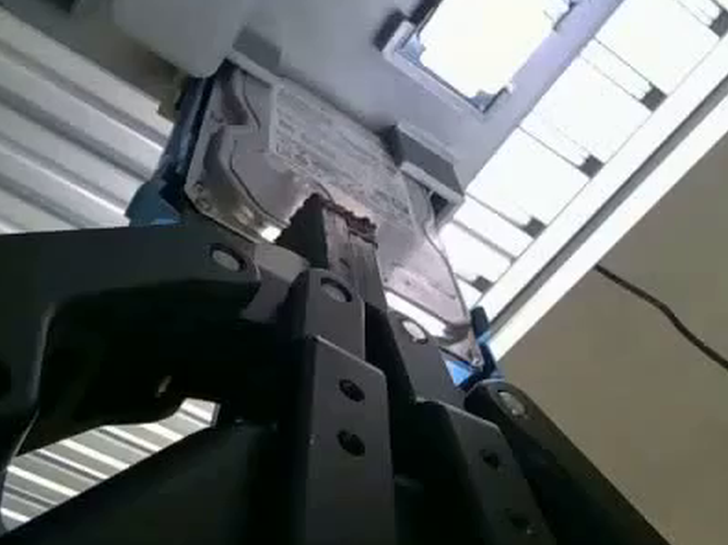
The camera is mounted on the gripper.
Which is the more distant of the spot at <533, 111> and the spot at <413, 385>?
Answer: The spot at <533, 111>
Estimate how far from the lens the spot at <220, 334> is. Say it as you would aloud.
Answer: One hundred seven millimetres
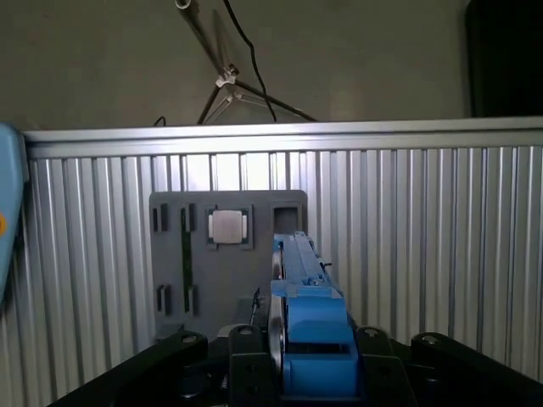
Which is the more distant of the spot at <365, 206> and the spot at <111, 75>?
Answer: The spot at <111, 75>
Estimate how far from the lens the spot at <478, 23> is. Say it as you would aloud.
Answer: One thousand one hundred thirty-four millimetres
